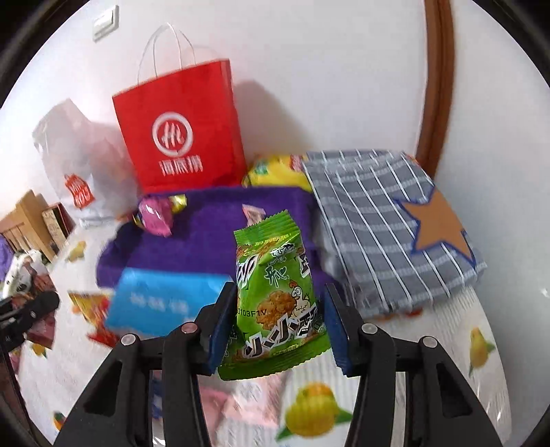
I'd like the distance from the camera to the spot at pixel (358, 338). Use cm. A rough figure will do. Leave out the unit. Answer: 7
how far is it the green chicken snack packet located at (275, 299) to the folded grey checked cloth located at (388, 224)
Use cm. A rough figure will do. Leave out the unit. Answer: 29
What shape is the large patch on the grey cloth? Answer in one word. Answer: Star
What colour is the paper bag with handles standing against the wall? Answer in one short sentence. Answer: The paper bag is red.
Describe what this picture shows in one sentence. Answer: A black gripper holds a shiny snack packet in front of a table with shopping bags, boxes, a cloth and other packets on a fruit-patterned cover.
How much depth separates the green chicken snack packet located at (275, 299) from the folded grey checked cloth located at (388, 224)? Use cm. A rough figure will do. Leave out the unit. Answer: 22
Tell me which of the spot at pixel (307, 154) and the spot at pixel (198, 143) sits nearer to the lens. Answer: spot at pixel (198, 143)
